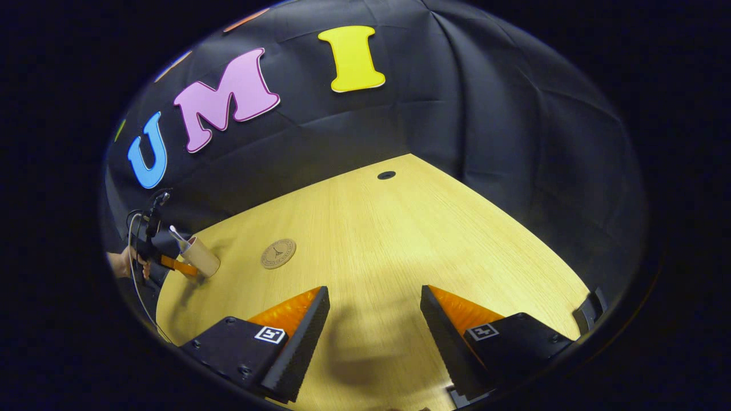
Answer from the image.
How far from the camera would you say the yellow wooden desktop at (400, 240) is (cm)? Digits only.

28.6

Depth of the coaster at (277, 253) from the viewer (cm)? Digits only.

33.4

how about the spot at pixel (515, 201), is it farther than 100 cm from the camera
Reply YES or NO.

NO

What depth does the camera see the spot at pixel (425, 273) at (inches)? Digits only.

8.6

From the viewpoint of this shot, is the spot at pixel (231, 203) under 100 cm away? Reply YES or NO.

YES

